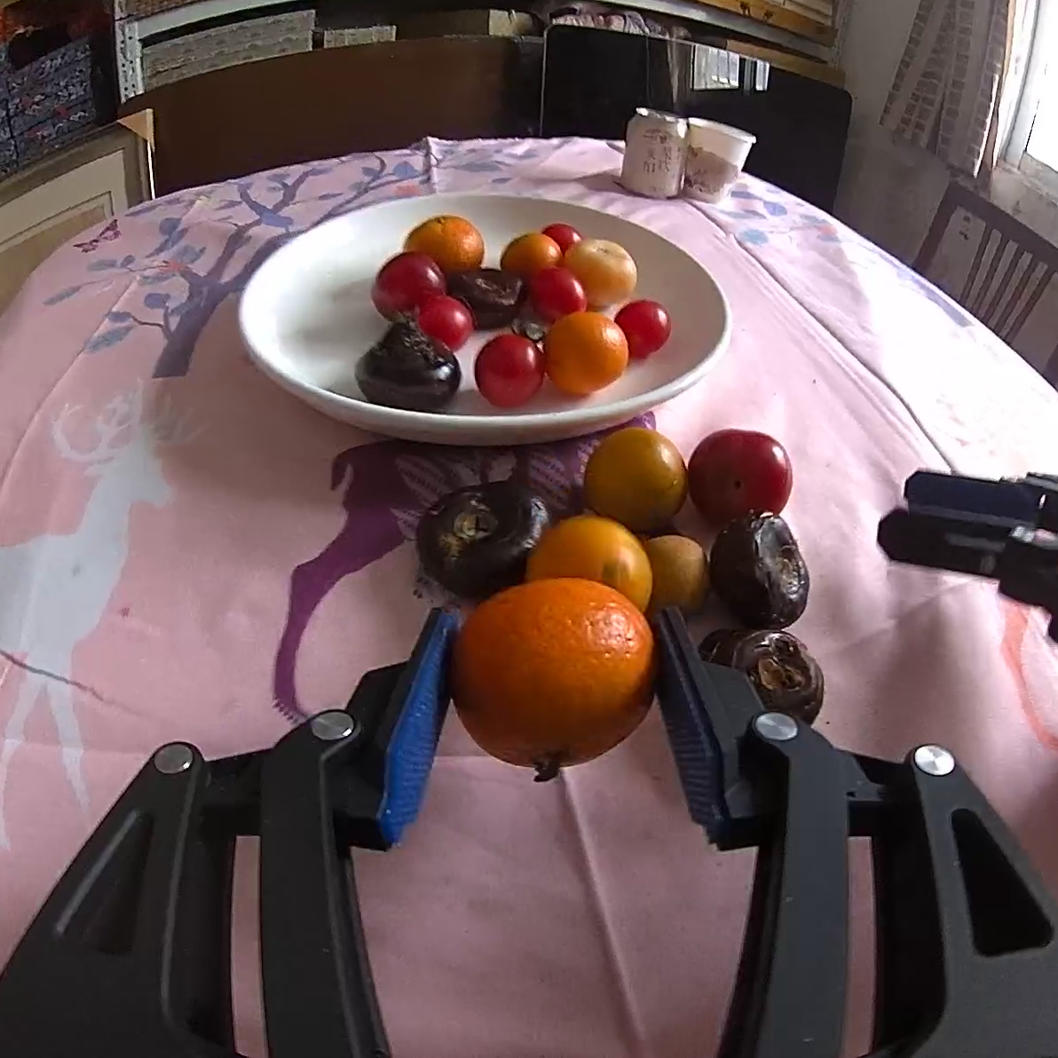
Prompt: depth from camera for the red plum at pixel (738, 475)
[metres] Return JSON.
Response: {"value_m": 0.186}

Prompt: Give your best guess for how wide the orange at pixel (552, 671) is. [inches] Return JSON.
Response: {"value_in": 1.6}

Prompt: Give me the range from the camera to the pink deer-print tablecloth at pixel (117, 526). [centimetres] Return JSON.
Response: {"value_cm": 17.3}

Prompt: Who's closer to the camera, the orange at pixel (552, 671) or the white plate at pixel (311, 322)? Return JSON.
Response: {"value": "orange"}

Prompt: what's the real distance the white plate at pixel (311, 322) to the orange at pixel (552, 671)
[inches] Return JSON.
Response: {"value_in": 9.7}

